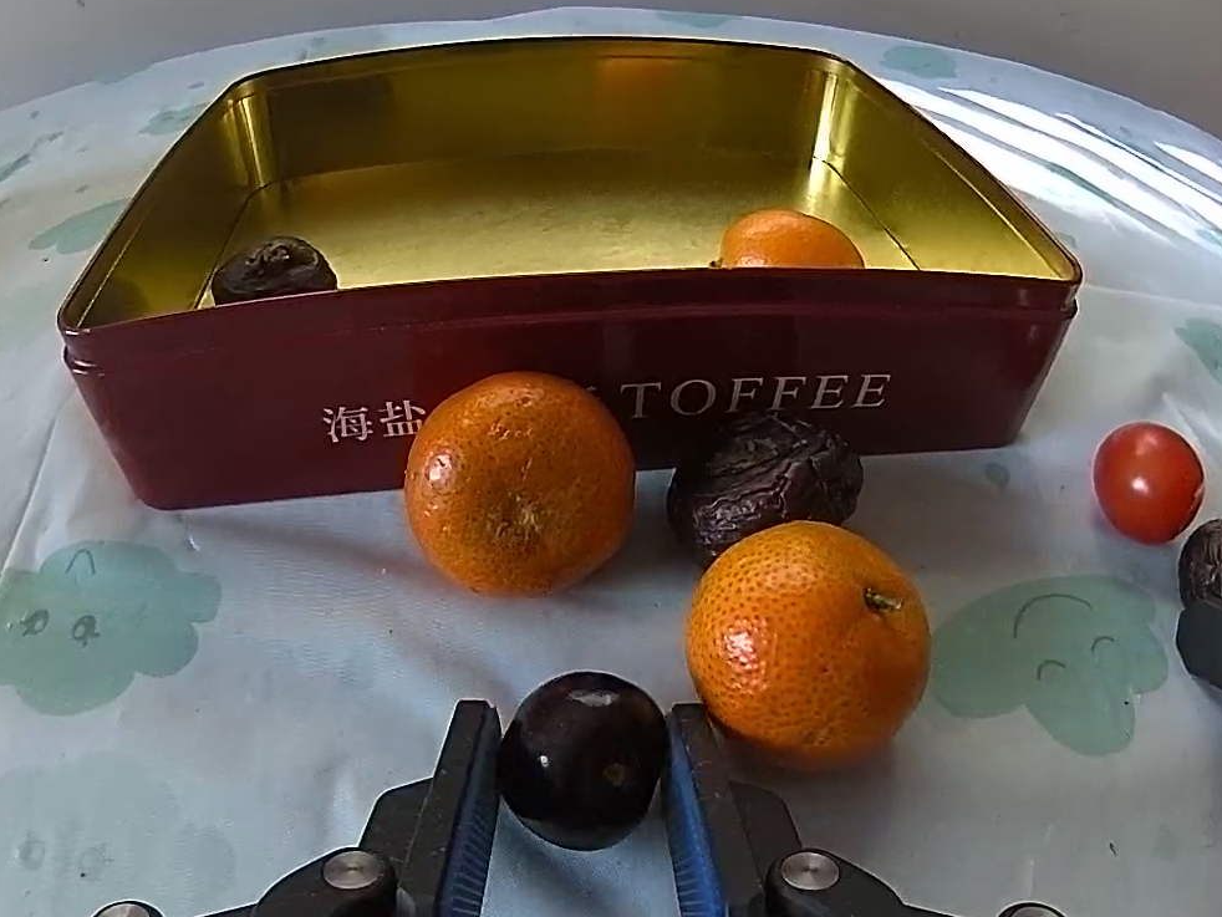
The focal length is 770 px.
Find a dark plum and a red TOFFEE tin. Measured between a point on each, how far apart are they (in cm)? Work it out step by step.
Dark plum: at (581, 758), depth ~ 10.6 cm
Red TOFFEE tin: at (946, 393), depth ~ 16.1 cm
Difference across the image ~ 10.6 cm
Depth difference = 16.1 - 10.6 = 5.5 cm
Total distance = sqrt(difference across the image**2 + depth difference**2) = sqrt(10.6**2 + 5.5**2) = 11.9 cm
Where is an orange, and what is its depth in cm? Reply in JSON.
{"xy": [808, 642], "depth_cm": 10.5}
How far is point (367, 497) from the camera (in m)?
0.164
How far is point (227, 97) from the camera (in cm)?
22.1
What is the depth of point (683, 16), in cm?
42.3
